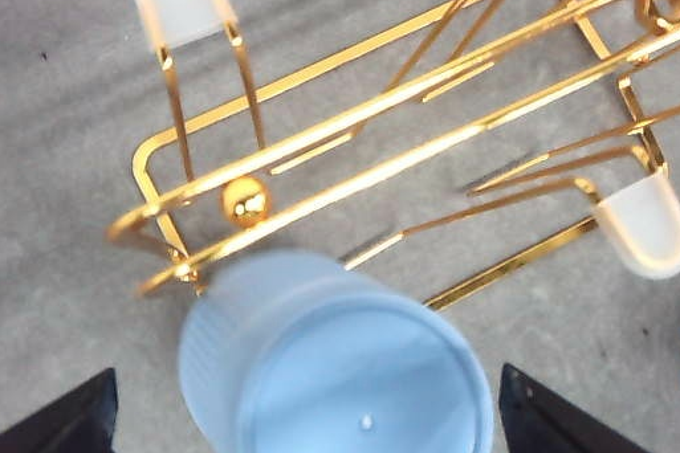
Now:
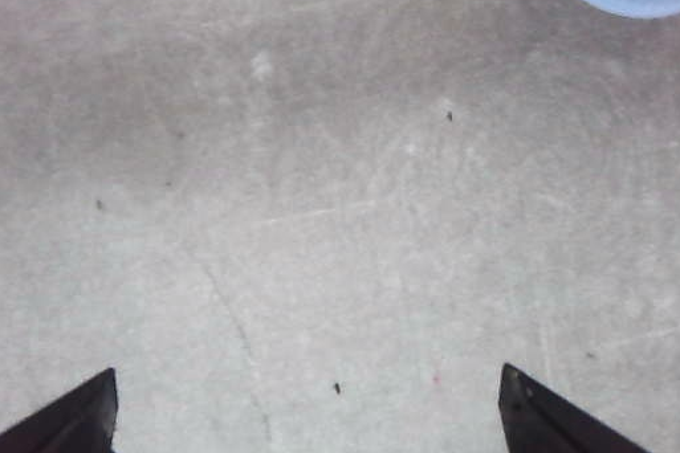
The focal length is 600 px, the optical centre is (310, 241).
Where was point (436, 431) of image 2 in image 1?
out of view
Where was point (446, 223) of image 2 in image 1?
out of view
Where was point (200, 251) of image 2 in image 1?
out of view
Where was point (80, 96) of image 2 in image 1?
out of view
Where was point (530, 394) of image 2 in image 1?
on the gripper
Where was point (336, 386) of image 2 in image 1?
out of view
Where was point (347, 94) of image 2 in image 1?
out of view
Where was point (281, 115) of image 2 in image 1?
out of view
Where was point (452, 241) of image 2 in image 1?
out of view
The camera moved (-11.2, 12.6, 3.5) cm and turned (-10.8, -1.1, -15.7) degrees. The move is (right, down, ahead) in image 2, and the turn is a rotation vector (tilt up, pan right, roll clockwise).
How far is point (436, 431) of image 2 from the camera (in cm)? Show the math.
Match in image 1: out of view, so can't triangulate
Depth by eye ≈ 26.4 cm
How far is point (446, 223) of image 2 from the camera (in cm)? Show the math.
Match in image 1: out of view, so can't triangulate
Depth by eye ≈ 25.5 cm
